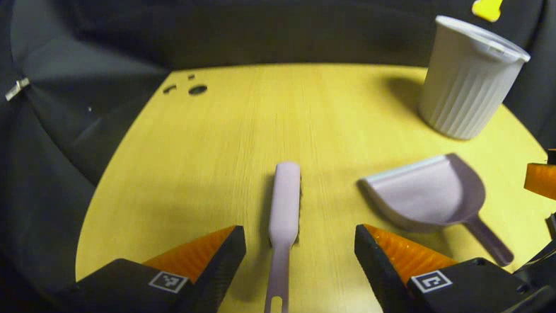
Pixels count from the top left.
* **the point at (376,51) depth:** 55.6 cm
* **depth of the point at (298,81):** 58.1 cm
* **farther target (the point at (168,122), the point at (402,73)):** The point at (402,73)
